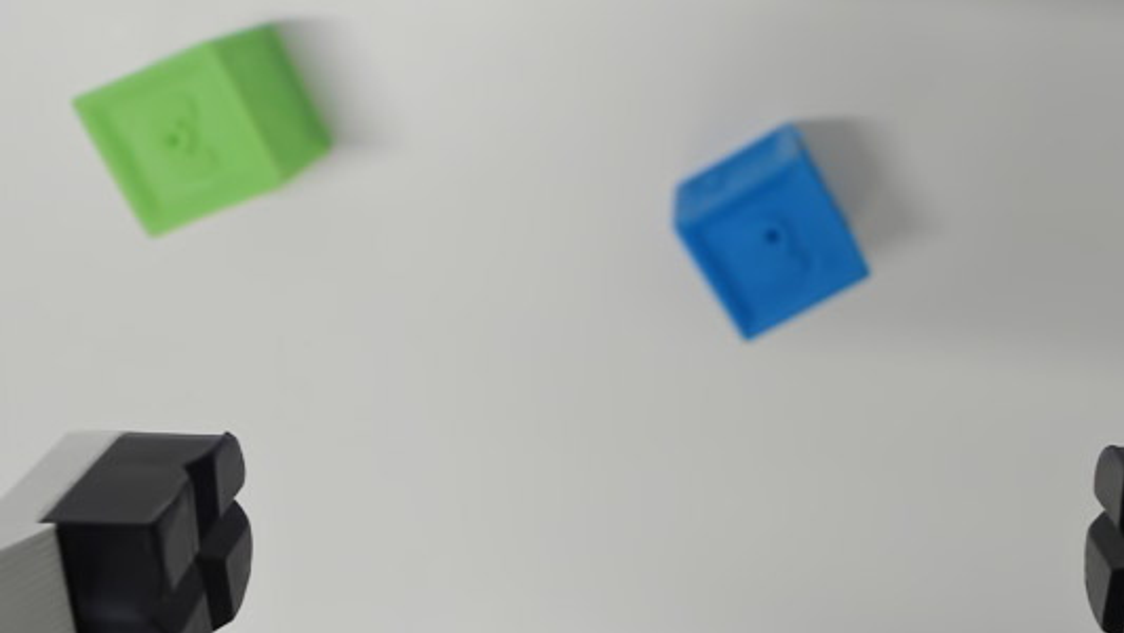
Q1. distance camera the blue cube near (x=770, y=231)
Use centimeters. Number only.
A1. 38.6

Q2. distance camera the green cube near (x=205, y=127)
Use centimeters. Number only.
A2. 37.6

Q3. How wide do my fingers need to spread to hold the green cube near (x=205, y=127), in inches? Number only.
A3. 2.1

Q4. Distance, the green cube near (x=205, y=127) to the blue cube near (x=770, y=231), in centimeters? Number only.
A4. 20.2

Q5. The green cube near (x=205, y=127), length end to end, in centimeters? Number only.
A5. 7.6

